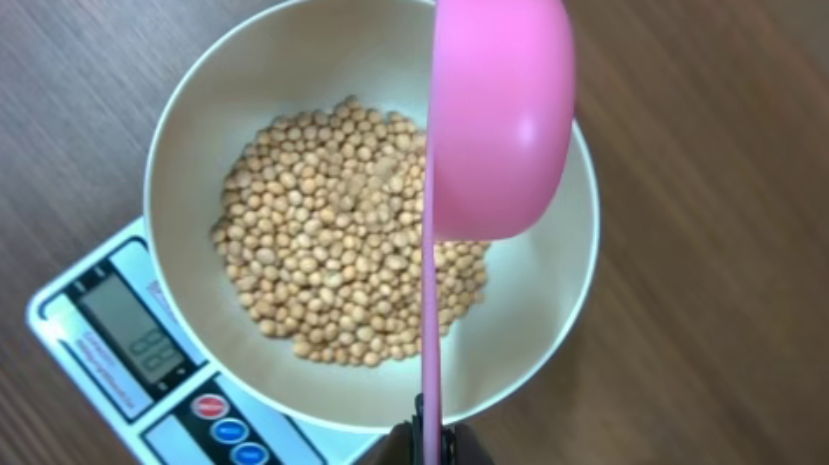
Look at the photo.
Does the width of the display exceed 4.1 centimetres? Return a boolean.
False
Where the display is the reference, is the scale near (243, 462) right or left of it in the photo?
Right.
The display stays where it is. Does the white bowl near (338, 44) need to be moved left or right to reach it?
Left.
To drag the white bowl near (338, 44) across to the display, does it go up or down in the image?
Down.
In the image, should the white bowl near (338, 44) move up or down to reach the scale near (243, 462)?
Down.
